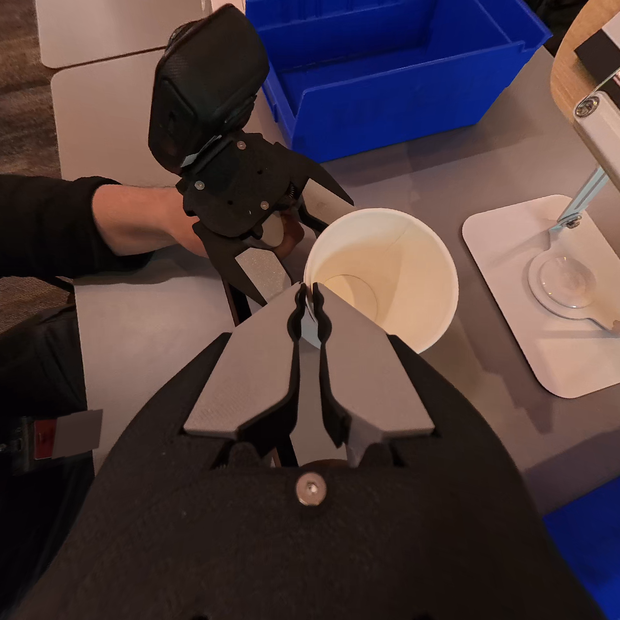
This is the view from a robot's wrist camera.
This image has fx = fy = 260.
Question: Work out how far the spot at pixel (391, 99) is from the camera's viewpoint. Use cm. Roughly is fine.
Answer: 29 cm

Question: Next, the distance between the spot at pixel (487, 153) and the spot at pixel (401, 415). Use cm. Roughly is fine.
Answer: 44 cm

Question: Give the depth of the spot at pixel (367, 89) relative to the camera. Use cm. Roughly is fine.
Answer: 26 cm

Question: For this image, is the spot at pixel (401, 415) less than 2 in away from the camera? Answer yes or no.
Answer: No

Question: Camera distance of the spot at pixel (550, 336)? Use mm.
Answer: 283 mm

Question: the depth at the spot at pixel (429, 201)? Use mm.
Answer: 335 mm

